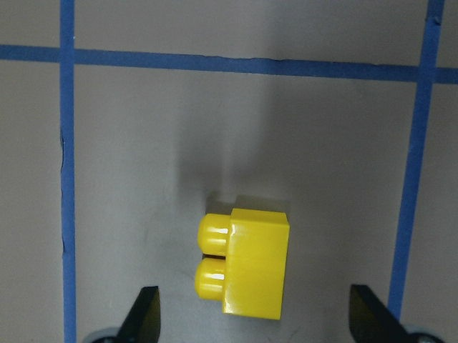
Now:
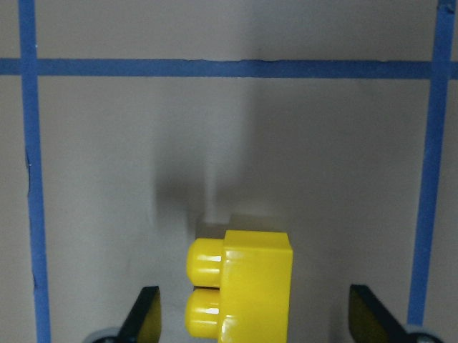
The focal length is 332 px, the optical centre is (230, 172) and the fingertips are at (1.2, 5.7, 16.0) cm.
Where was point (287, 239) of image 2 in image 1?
[285, 217]
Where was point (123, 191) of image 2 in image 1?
[145, 169]
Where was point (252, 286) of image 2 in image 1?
[253, 255]
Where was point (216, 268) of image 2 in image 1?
[223, 239]
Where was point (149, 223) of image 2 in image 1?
[165, 199]
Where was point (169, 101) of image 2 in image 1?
[188, 92]
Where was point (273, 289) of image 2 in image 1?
[271, 258]
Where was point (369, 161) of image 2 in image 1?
[360, 153]
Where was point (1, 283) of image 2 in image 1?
[35, 247]
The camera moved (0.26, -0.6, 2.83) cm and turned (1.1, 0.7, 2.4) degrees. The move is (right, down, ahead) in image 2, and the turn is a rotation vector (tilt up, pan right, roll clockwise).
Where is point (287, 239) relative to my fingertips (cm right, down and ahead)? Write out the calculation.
Match in image 1: (285, 217)
Lens distortion: small
With the camera's turn undone = (285, 217) rotated by (-1.1, -0.7, -2.4) degrees = (283, 221)
Disparity in y = 221 - 239 = -18 px
Pixels from centre = 221 - 172 = 49 px
Depth = (focal length × move down - pixels from centre × move ahead) / disparity = (332 × (-0.6) - 49 × 2.83) / (-18) = (-199.2 - 138.67) / (-18) = -337.87 / (-18) = 18.8 cm
Right of the camera = (x - centre x) × depth / focal length = (287 - 230) × 18.8 / 332 = 3.2 cm
Down from the camera = (y - centre y) × depth / focal length = (239 - 172) × 18.8 / 332 = 3.8 cm
From the fingertips = (right, down, depth) - fingertips = (3.2, 3.8, 18.8) - (1.2, 5.7, 16.0) = (2.0, -1.9, 2.8) cm
Would the fingertips close on that exact spot? no
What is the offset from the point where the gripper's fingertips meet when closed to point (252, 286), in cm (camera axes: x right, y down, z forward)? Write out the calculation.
Match in image 1: (253, 255)
Lens distortion: small
With the camera's turn undone = (253, 255) rotated by (-1.1, -0.7, -2.4) degrees = (253, 261)
Disparity in y = 261 - 286 = -25 px
Pixels from centre = 261 - 172 = 89 px
Depth = (focal length × move down - pixels from centre × move ahead) / disparity = (332 × (-0.6) - 89 × 2.83) / (-25) = (-199.2 - 251.87) / (-25) = -451.07 / (-25) = 18.0 cm
Right of the camera = (x - centre x) × depth / focal length = (252 - 230) × 18.0 / 332 = 1.2 cm
Down from the camera = (y - centre y) × depth / focal length = (286 - 172) × 18.0 / 332 = 6.2 cm
From the fingertips = (right, down, depth) - fingertips = (1.2, 6.2, 18.0) - (1.2, 5.7, 16.0) = (0.0, 0.5, 2.0) cm
Would the fingertips close on that exact spot? no
